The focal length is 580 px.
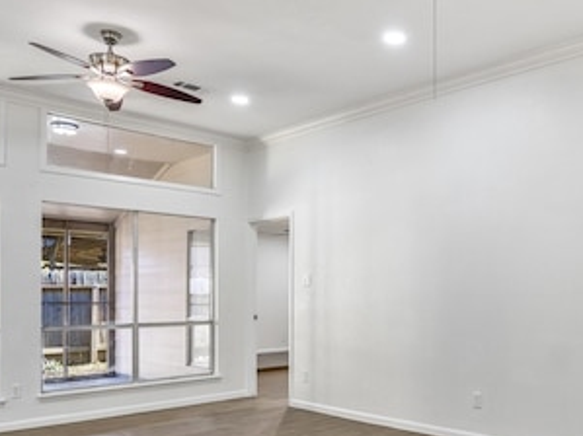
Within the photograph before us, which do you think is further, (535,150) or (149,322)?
(149,322)

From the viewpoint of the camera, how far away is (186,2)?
427cm

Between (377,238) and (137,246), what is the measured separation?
280 cm

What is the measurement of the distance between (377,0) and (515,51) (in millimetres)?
1306

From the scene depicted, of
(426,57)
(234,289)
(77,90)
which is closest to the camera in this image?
(426,57)

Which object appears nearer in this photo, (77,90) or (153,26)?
(153,26)

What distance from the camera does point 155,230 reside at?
23.9 feet

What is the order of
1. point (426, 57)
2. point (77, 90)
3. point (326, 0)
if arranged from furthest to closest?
point (77, 90) → point (426, 57) → point (326, 0)

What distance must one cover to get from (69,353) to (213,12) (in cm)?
402

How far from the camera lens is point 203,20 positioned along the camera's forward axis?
4.51 meters

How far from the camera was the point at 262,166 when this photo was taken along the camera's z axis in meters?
7.59

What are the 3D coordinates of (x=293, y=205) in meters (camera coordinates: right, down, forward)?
(0.07, -0.13, 6.98)

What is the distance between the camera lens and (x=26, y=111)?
6.46m

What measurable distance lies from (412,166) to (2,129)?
387cm

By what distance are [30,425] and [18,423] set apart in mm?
98

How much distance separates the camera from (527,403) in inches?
166

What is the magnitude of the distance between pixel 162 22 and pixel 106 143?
2709 mm

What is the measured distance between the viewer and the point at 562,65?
434 cm

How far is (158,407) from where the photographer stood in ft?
22.3

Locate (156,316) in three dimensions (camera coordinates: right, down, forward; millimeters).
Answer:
(-1514, 1194, 7268)

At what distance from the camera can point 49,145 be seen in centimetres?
658

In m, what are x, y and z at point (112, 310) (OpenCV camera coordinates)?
(-1.92, 1.07, 7.00)

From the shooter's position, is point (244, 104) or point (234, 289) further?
point (234, 289)
